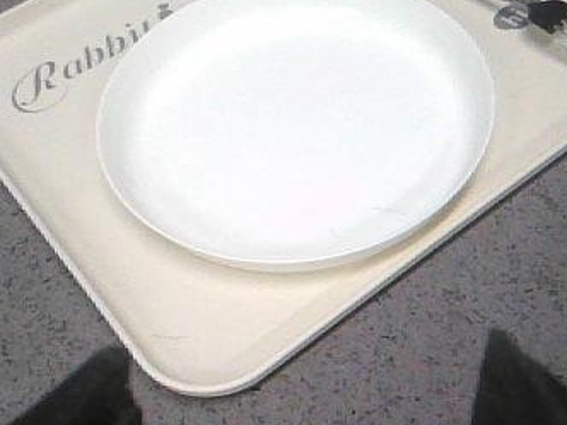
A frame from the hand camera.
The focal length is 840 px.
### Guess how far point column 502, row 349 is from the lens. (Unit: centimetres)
11.3 cm.

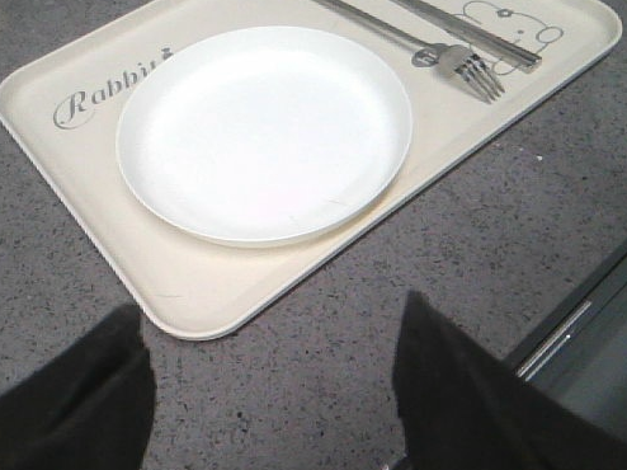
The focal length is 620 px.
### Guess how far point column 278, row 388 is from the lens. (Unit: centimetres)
30.7 cm.

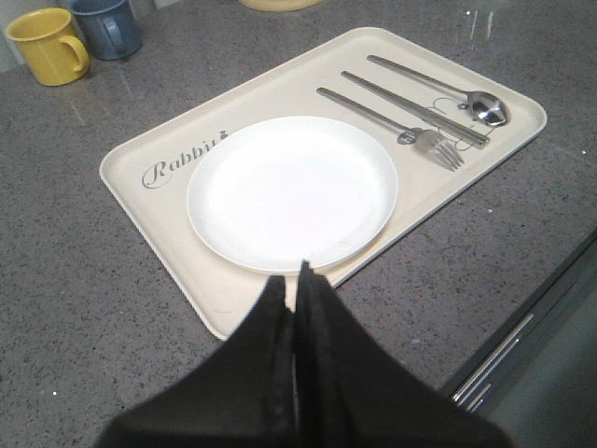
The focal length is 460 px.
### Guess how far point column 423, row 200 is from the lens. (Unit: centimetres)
39.5 cm.

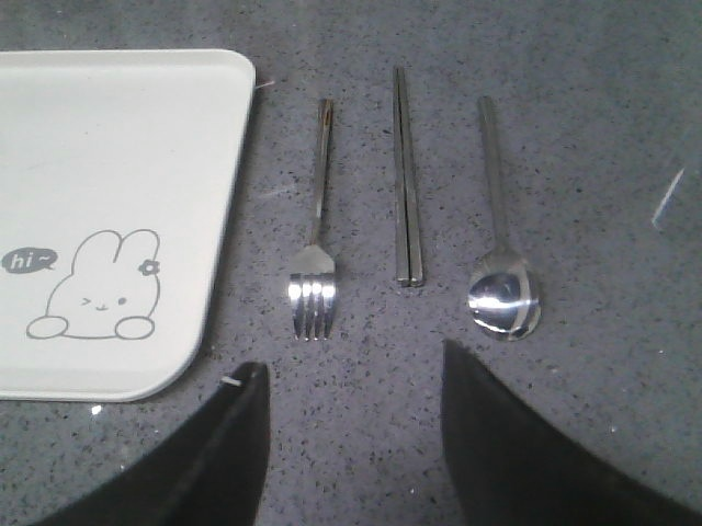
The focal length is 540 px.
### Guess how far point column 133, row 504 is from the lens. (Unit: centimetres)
6.6 cm.

